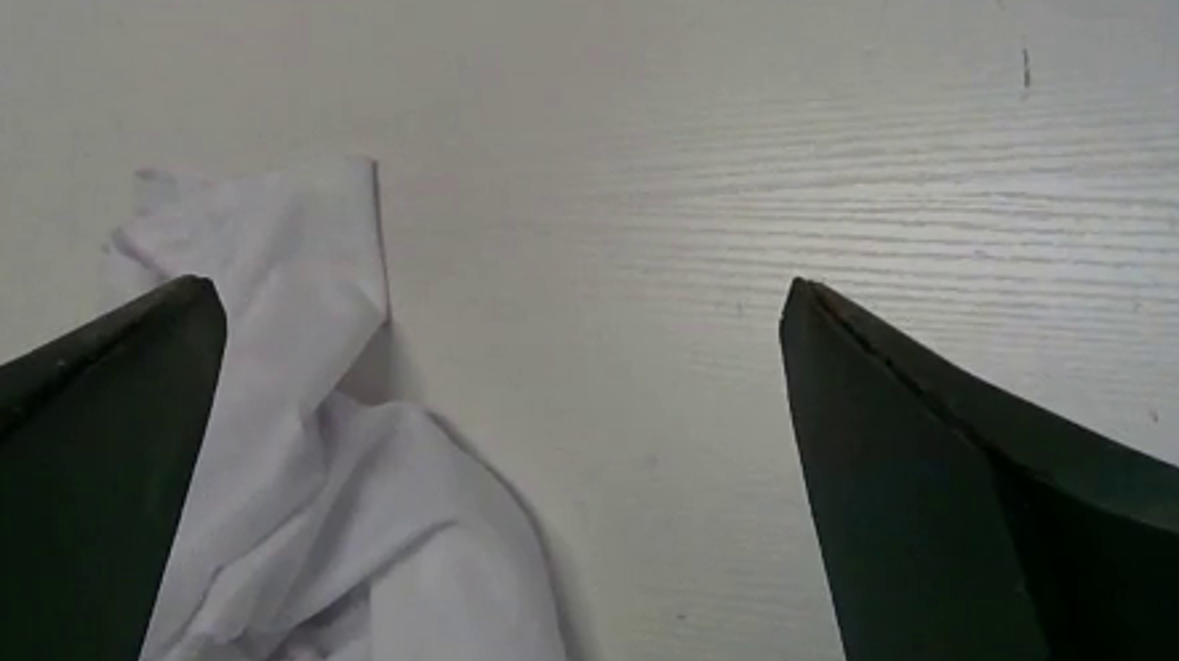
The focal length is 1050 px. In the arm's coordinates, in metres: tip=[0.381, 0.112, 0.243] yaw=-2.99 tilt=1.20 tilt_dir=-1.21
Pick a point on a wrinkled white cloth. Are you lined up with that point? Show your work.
Wrinkled white cloth: pixel (350, 654)
Where the gripper would land if it went straight down: (850, 401)
Gap right in the image: about -0.177 m
Gap up in the image: about -0.087 m
Image right, in the arm's axes = (cos(yaw), sin(yaw)) = (cos(-2.99), sin(-2.99)) = (-0.989, -0.151)
Image up, in the arm's axes = (-sin(yaw), cos(yaw)) = (0.151, -0.989)
Move = gap right * image right + gap up * image up = -0.177 * (-0.989, -0.151) + (-0.087) * (0.151, -0.989) = (0.162, 0.113) m
New position = tip + move = (0.381, 0.112) + (0.162, 0.113) = (0.543, 0.225) m
Length of the move = sqrt(0.162^2 + 0.113^2) = 0.198 m
Lined up (within 0.02 m)? 0.198 >= 0.02, so no
